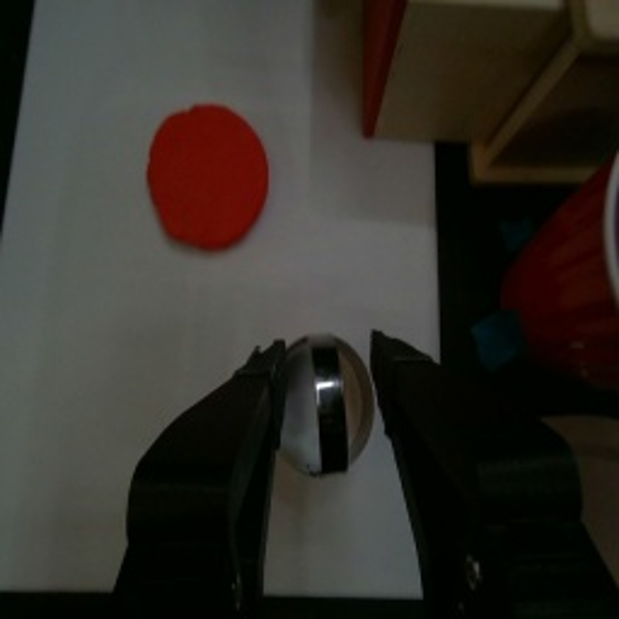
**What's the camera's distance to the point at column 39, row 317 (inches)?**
7.9 in

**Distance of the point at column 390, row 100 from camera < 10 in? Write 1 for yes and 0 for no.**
1

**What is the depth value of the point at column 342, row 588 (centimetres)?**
19.2 cm

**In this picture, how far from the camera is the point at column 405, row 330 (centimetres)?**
21.0 cm

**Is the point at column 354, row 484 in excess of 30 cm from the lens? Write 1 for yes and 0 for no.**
0

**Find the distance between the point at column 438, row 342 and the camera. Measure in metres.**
0.210 m

